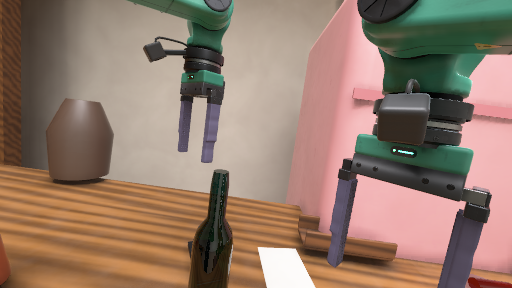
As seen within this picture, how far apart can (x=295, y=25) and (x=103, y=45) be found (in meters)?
1.427

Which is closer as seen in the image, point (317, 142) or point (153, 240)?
point (153, 240)

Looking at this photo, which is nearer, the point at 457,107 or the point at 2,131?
the point at 457,107

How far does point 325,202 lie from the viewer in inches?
23.11

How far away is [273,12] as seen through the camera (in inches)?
59.75

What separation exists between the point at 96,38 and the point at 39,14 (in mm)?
450

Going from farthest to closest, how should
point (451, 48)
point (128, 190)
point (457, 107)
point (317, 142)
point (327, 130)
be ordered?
point (128, 190) > point (317, 142) > point (327, 130) > point (457, 107) > point (451, 48)

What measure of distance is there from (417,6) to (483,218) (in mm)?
152

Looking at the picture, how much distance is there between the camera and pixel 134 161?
168.1 cm

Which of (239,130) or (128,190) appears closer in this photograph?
(128,190)

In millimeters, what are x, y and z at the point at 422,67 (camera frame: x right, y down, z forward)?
(127, -58, 162)

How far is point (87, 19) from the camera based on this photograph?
156.1 centimetres

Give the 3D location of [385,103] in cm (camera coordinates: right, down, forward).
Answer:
(7.8, -2.4, 12.7)

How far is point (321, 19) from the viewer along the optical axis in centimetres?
151.4

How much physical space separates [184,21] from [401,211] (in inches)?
67.40

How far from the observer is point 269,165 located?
1.652 m

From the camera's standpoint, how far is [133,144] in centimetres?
166.4

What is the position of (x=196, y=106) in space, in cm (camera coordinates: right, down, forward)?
(-45.3, -28.6, 161.4)

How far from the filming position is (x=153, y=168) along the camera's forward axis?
5.521 ft

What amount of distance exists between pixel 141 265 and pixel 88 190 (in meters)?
0.466

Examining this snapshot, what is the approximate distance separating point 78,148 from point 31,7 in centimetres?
168.3

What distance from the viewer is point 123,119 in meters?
1.643

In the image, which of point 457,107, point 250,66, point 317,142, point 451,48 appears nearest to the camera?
point 451,48
